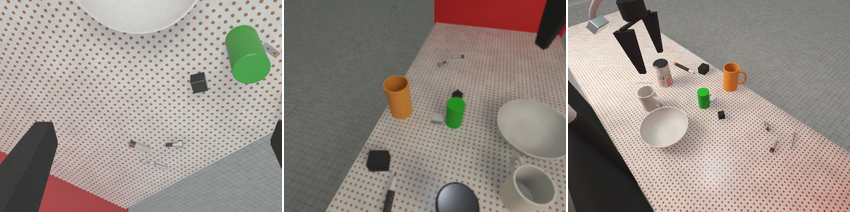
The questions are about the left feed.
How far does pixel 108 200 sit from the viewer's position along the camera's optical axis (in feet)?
2.644

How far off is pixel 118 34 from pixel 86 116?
21.1 cm

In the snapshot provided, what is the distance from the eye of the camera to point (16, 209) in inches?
3.61

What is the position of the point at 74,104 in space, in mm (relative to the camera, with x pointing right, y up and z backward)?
(-136, 4, -540)

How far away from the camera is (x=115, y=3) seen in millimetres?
366

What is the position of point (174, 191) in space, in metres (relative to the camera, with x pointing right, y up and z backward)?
(0.271, -0.679, -2.137)

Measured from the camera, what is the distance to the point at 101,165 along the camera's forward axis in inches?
26.82

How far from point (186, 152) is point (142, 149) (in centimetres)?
10.3

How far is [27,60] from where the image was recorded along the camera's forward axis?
0.478m

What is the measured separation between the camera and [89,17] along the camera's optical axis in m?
0.406

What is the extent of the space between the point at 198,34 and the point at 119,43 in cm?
12.7

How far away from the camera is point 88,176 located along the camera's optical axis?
2.384 feet

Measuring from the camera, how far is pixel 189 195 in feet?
7.076

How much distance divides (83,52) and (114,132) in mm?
206

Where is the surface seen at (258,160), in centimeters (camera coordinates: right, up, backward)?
(77.7, -36.3, -175.7)

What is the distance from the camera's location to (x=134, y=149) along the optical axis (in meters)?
0.620
